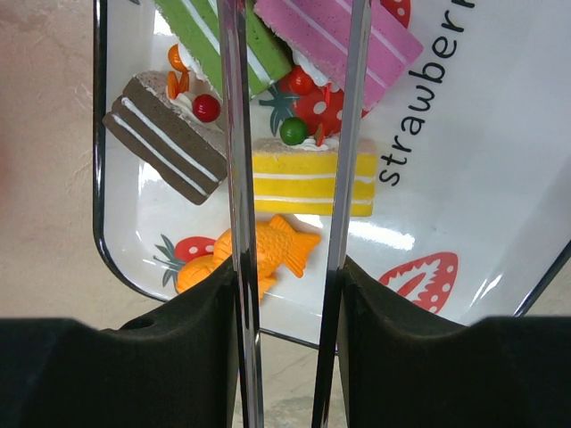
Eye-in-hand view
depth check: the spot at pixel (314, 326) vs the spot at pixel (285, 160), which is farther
The spot at pixel (314, 326).
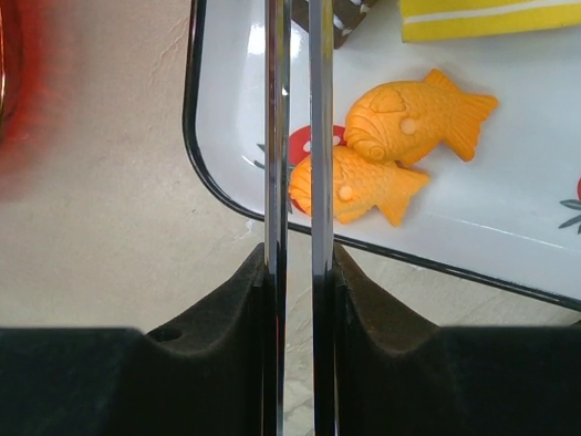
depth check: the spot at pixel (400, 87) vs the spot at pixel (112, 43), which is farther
The spot at pixel (112, 43).
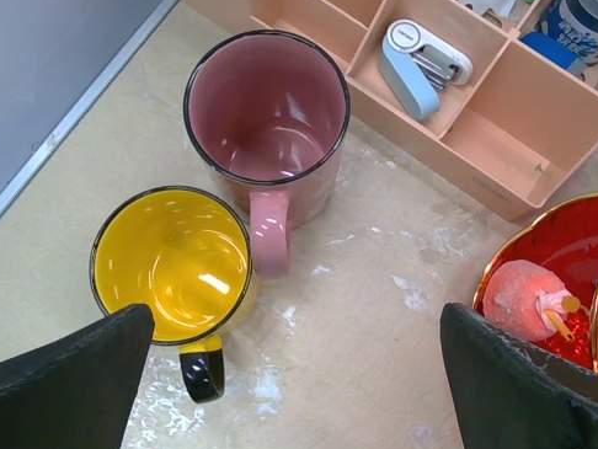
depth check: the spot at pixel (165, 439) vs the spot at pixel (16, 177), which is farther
The spot at pixel (16, 177).
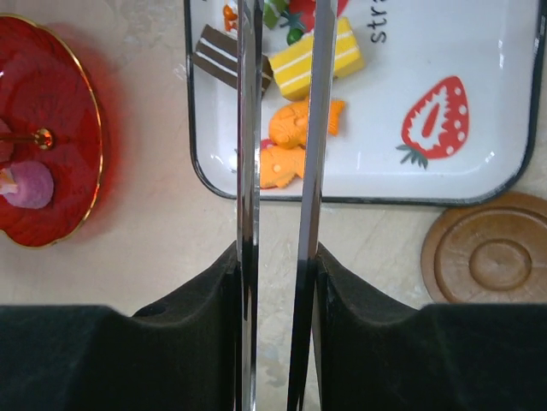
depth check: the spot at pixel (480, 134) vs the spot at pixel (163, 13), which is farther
The spot at pixel (163, 13).
